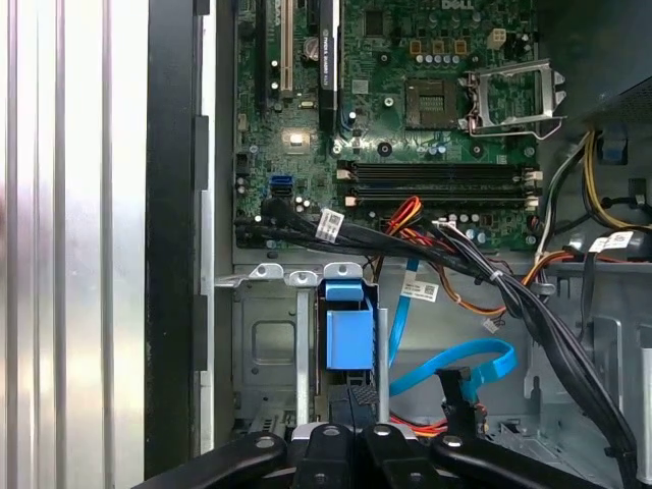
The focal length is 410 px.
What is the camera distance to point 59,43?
1.117ft

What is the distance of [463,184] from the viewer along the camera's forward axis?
12.48 inches

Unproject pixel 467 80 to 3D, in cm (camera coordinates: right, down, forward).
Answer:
(11.7, -13.7, 32.7)

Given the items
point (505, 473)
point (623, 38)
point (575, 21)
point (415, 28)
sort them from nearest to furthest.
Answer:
point (505, 473) < point (623, 38) < point (575, 21) < point (415, 28)

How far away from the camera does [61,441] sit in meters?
0.334

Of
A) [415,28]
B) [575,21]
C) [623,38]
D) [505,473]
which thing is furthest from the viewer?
[415,28]

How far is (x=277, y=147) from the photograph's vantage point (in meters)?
0.324

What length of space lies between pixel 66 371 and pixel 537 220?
0.404 m

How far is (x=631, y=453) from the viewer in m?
0.201

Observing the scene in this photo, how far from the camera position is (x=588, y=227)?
33.4cm

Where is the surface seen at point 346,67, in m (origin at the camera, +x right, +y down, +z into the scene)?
(0.019, -0.148, 0.328)

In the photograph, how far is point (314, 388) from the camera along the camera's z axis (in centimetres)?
18.6

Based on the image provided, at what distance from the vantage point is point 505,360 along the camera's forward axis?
0.169m

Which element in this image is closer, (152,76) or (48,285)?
(152,76)

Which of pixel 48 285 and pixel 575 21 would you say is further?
pixel 48 285

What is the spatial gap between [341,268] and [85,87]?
11.87 inches

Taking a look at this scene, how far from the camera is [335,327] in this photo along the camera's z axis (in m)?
0.182

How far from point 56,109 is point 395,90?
0.937ft

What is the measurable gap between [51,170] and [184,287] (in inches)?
10.17

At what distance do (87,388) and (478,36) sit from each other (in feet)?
1.434

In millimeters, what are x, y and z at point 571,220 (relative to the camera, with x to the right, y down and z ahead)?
(207, -24, 336)

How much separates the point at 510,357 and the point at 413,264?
0.113 m

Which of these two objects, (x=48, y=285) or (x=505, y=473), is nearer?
(x=505, y=473)
